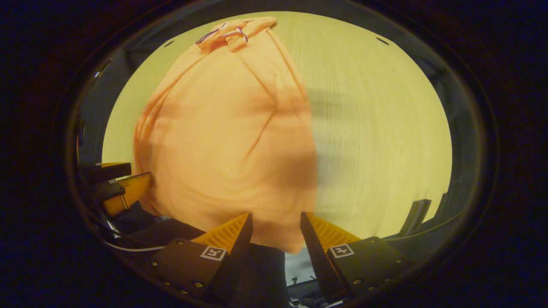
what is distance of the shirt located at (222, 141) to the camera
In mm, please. I'd say 148 mm.
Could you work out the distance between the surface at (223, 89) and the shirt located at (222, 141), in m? Straight line: 0.081 m.
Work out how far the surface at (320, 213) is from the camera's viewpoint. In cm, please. The depth is 13.9 cm.
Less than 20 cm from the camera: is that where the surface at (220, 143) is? yes
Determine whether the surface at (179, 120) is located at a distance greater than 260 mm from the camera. no
